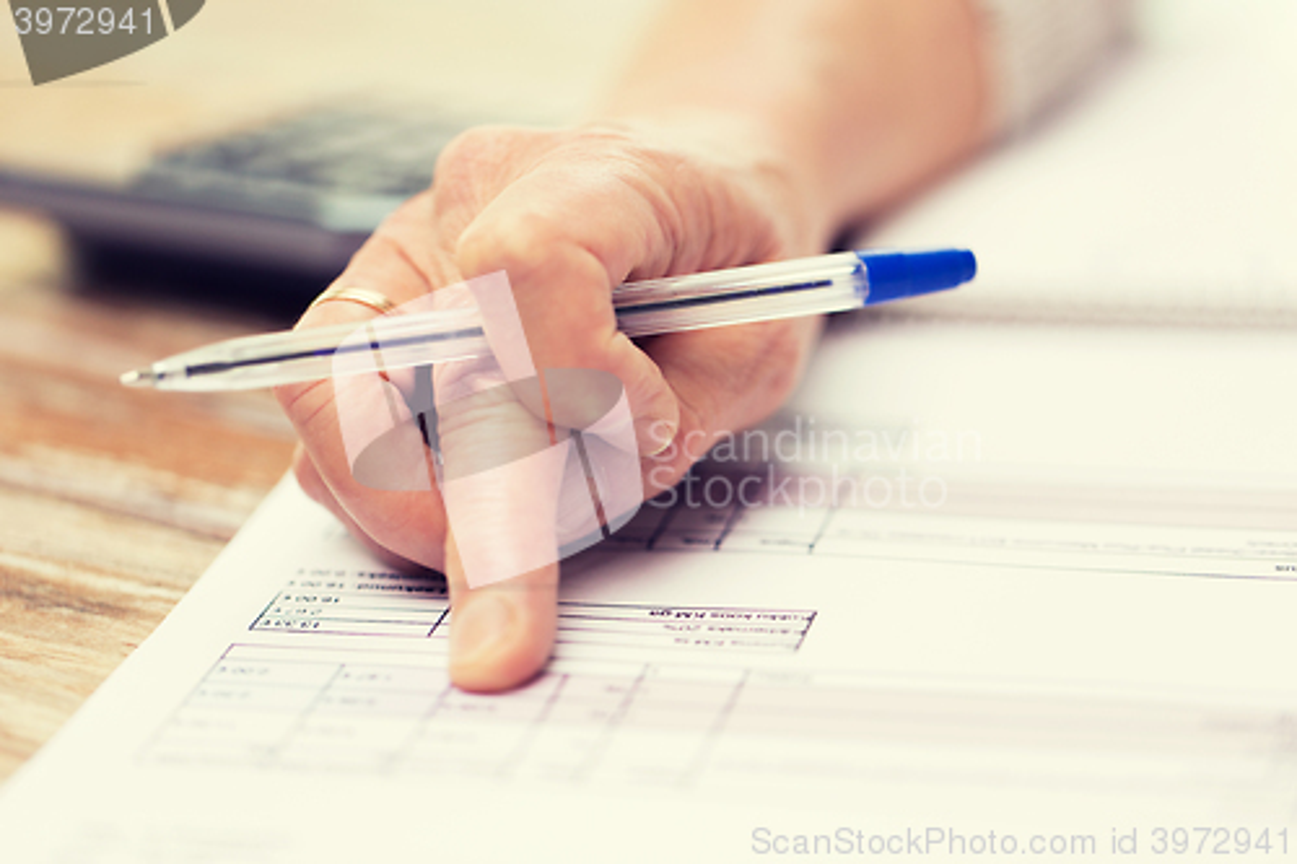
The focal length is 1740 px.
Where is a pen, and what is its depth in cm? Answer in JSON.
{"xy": [629, 304], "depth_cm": 25.6}
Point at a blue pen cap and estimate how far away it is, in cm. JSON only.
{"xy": [914, 273], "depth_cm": 27.5}
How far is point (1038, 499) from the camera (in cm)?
27.8
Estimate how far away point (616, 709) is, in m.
0.235
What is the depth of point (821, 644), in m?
0.245
